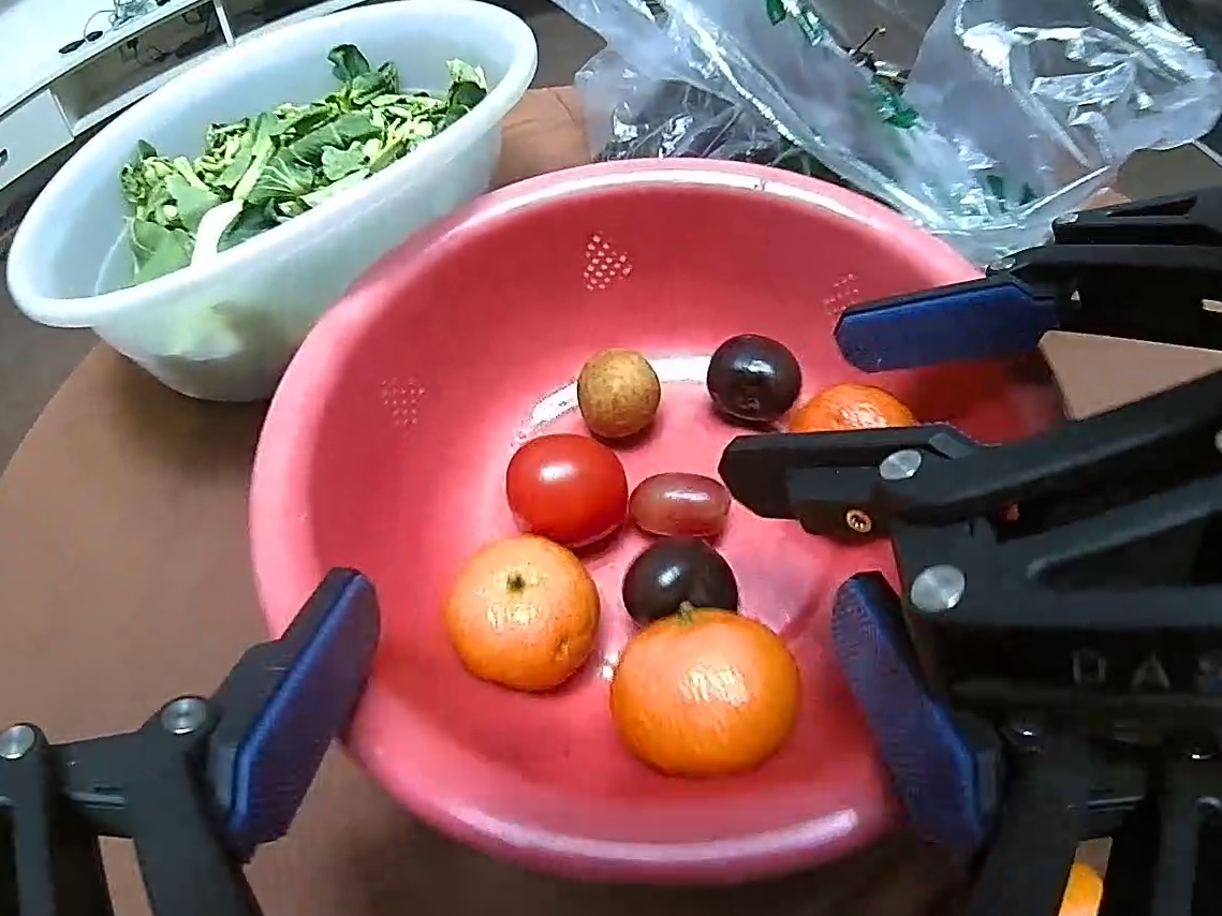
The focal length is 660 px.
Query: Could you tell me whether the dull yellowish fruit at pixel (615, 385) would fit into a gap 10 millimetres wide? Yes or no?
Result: no
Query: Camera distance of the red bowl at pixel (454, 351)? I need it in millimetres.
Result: 195 millimetres
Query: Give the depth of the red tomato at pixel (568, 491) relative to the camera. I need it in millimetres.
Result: 166 millimetres
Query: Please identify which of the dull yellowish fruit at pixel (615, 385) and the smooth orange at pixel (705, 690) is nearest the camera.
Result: the smooth orange
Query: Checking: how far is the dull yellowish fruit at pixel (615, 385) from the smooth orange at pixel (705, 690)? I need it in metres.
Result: 0.096 metres
